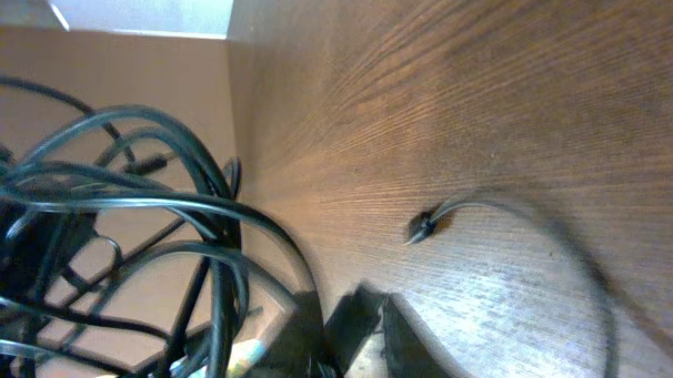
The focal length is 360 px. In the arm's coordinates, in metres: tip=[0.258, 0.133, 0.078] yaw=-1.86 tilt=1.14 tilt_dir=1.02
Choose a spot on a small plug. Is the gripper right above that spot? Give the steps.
Small plug: pixel (420, 227)
Where the gripper would land: (575, 252)
Error right in the picture ≈ -0.096 m
Error up in the picture ≈ -0.020 m, after correcting for the viewing angle (in raw pixels, the point is above the landing spot)
Picture right, in the arm's axes = (cos(yaw), sin(yaw)) = (cos(-1.86), sin(-1.86)) = (-0.285, -0.958)
Picture up, in the arm's axes = (-sin(yaw), cos(yaw)) = (0.958, -0.285)
Move = error right × picture right + error up × picture up = -0.096 × (-0.285, -0.958) + (-0.020) × (0.958, -0.285) = (0.008, 0.098) m
New position = tip + move = (0.258, 0.133) + (0.008, 0.098) = (0.266, 0.231) m
Length of the move = √(0.008² + 0.098²) = 0.098 m
Lined up (within 0.02 m)? 0.098 ≥ 0.02, so no
